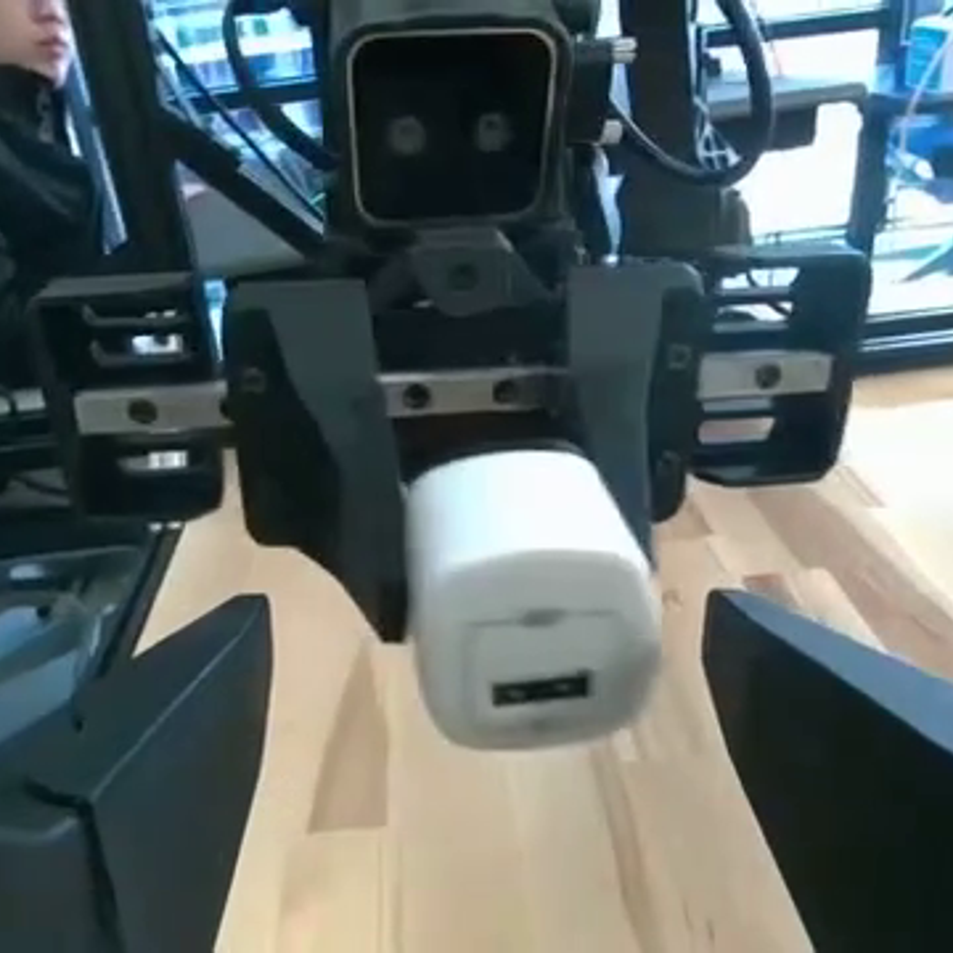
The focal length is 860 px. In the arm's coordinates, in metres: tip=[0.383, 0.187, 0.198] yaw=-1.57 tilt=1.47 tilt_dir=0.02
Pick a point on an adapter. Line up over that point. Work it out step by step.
Adapter: at (528, 607)
Going straight down, the gripper lands at: (508, 622)
Offset right in the image ≈ 0.003 m
Offset up in the image ≈ -0.006 m
Image right, in the arm's axes = (cos(yaw), sin(yaw)) = (cos(-1.57), sin(-1.57)) = (0.001, -1.000)
Image up, in the arm's axes = (-sin(yaw), cos(yaw)) = (1.000, 0.001)
Move = offset right × image right + offset up × image up = 0.003 × (0.001, -1.000) + (-0.006) × (1.000, 0.001) = (-0.006, -0.003) m
New position = tip + move = (0.383, 0.187) + (-0.006, -0.003) = (0.377, 0.184) m
Length of the move = √((-0.006)² + (-0.003)²) = 0.007 m
Lined up before moving (within 0.02 m)? 0.007 < 0.02, so yes
